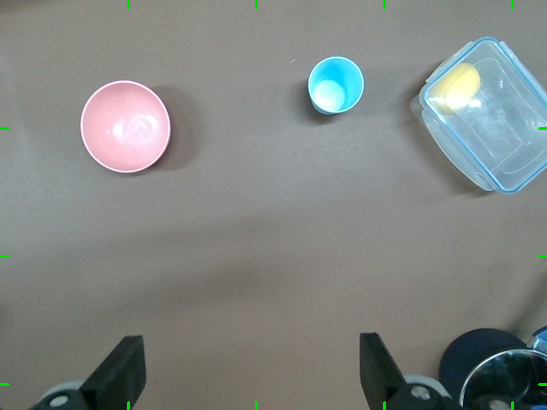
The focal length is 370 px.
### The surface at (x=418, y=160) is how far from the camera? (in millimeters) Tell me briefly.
Close to 585 mm.

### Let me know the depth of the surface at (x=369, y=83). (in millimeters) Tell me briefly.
About 576 mm.

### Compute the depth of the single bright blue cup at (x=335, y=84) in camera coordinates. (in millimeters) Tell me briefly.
568 mm from the camera.

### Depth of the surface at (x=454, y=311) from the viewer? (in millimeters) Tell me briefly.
606 mm or so.

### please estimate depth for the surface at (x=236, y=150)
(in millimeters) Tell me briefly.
590 mm, roughly.

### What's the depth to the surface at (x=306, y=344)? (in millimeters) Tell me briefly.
I'd estimate 615 mm.

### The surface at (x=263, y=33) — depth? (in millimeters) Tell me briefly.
That's 572 mm.

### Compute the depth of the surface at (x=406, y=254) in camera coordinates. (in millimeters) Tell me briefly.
599 mm or so.

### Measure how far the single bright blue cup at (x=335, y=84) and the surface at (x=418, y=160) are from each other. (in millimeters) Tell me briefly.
About 180 mm, straight-line.

